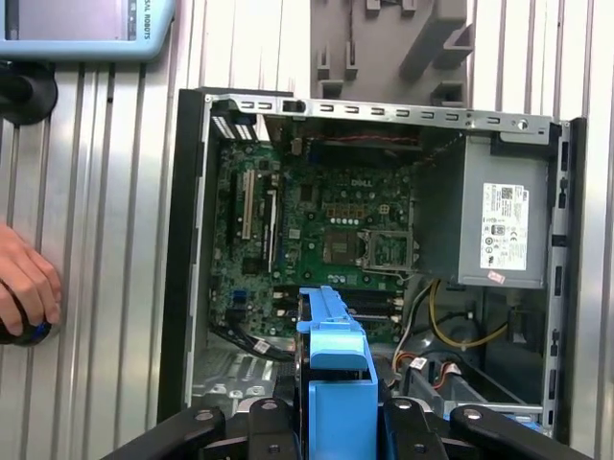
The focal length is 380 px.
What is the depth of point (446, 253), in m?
0.374
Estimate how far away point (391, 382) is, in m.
0.456
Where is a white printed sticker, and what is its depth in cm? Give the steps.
Position in the image: (504, 201)
Opposite edges: (503, 268), (506, 185)
Apparent size = √((506 - 503)² + (268 - 185)²) = 83 px
Real size ≈ 7.6 cm
Distance from the camera = focal length · real size / apparent size = 380 · 7.6 / 83 = 34.8 cm
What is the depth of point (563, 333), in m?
0.333
